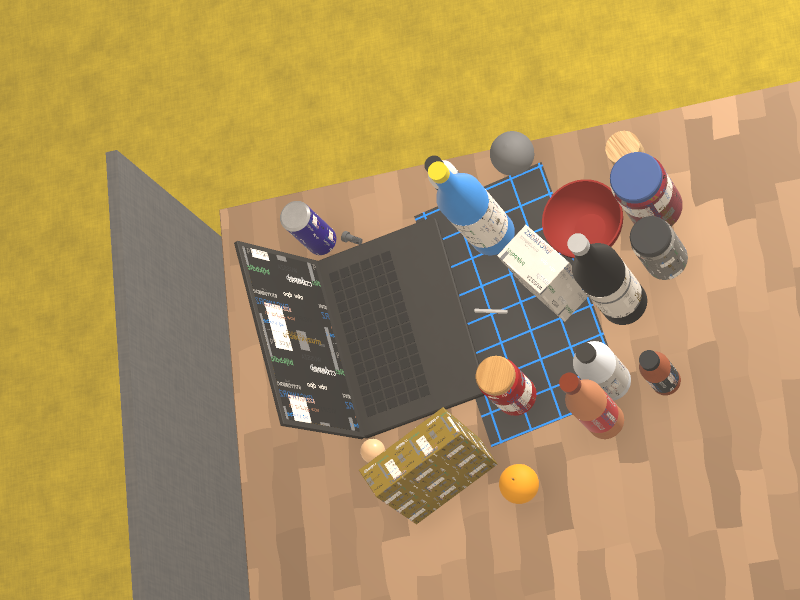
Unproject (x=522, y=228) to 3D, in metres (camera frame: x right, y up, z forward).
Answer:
(0.192, 0.112, 3.764)

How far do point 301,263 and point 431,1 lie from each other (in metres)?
1.335

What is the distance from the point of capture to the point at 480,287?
12.872 ft

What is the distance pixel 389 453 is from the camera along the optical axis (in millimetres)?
3671

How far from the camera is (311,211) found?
3.927 meters

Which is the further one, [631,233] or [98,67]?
[98,67]

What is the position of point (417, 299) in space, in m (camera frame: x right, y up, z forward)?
(0.029, 0.001, 3.940)

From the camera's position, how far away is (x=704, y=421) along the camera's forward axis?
3.736m

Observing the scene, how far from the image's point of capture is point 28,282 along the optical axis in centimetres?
527.1

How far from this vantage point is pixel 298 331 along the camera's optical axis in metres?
3.886

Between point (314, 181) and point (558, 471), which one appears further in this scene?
point (314, 181)

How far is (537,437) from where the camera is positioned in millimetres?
3816

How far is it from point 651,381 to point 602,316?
187 mm

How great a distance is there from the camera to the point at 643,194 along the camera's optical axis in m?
3.717

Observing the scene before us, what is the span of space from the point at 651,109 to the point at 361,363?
1.243 m

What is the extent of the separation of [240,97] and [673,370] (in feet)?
5.878
